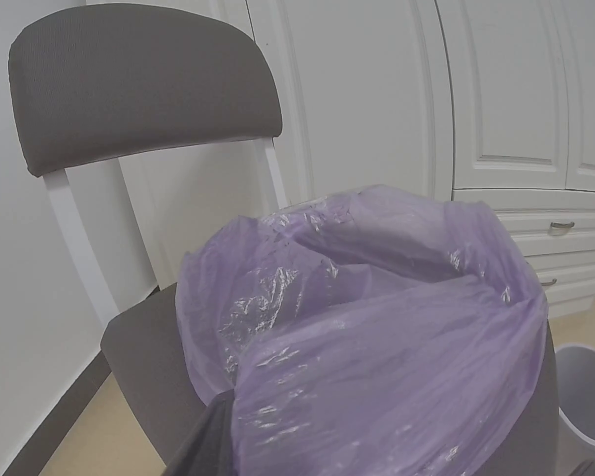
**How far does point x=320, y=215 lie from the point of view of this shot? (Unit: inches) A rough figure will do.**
approx. 11 inches

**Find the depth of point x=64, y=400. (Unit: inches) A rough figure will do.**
approx. 16 inches

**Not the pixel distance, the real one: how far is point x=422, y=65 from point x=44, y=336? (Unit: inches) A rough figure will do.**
approx. 43 inches

